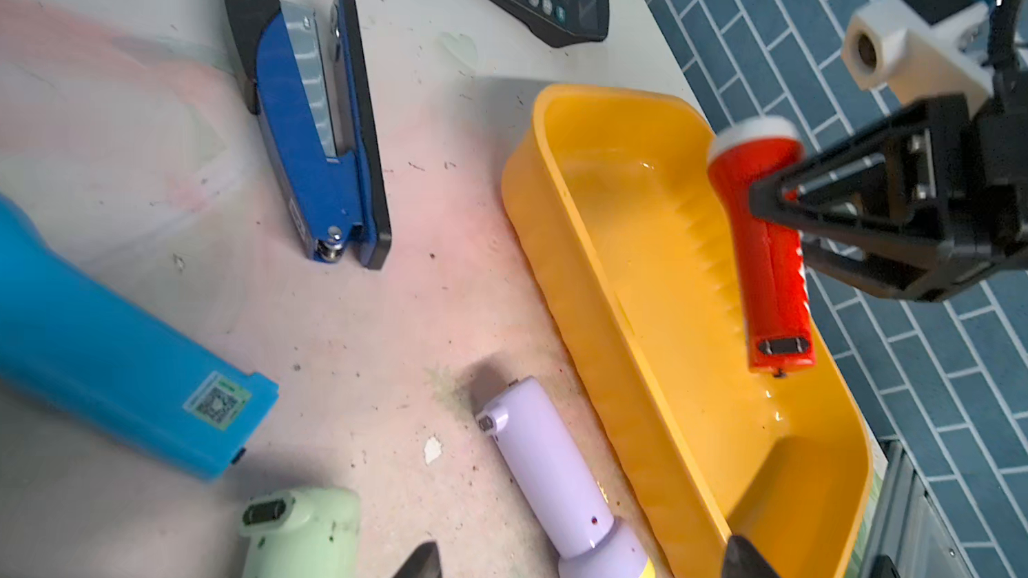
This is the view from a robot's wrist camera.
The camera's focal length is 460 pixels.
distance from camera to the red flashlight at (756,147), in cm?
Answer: 21.9
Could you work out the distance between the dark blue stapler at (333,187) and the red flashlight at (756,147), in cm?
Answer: 20.3
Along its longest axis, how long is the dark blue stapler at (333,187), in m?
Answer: 0.132
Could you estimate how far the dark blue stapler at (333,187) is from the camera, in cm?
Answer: 22.3
